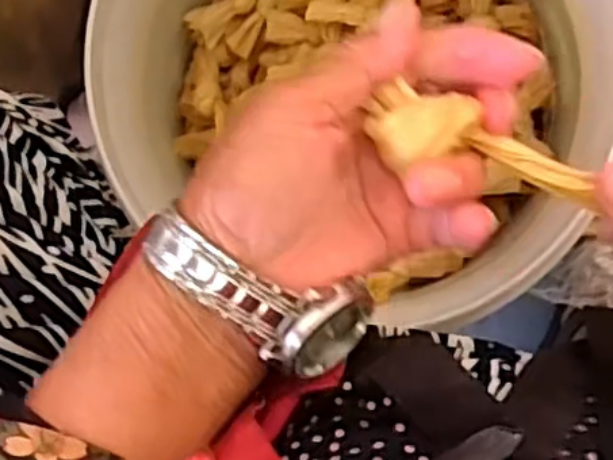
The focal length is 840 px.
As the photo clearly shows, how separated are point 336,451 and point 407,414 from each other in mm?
26

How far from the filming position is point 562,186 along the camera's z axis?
28.3cm

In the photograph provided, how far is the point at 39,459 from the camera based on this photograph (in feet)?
0.806

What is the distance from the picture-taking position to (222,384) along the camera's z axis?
270mm

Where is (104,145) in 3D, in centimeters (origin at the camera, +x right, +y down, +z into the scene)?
(-10.2, -4.3, 42.4)

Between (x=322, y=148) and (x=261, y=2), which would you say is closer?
(x=322, y=148)

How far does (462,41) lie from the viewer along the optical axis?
0.275m

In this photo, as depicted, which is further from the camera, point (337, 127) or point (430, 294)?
point (430, 294)

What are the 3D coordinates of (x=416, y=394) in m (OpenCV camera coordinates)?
(0.035, 0.053, 0.270)

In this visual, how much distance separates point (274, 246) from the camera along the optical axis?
0.861 ft

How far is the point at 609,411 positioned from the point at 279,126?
0.153m

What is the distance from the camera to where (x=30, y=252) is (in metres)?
0.299

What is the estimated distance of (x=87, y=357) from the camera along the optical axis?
266 millimetres

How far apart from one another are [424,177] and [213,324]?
0.266 ft

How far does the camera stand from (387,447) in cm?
26.9

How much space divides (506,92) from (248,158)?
9.3 cm

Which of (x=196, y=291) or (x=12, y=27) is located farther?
(x=12, y=27)

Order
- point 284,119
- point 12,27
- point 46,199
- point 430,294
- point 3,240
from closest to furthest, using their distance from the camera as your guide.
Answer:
1. point 284,119
2. point 3,240
3. point 46,199
4. point 430,294
5. point 12,27

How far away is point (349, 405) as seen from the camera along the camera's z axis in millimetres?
283

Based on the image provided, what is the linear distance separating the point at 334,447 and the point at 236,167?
97 mm

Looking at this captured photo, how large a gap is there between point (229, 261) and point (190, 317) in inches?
0.86

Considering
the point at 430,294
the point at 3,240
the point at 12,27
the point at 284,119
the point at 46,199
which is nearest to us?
the point at 284,119

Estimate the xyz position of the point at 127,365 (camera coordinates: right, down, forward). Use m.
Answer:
(-0.056, 0.043, 0.262)
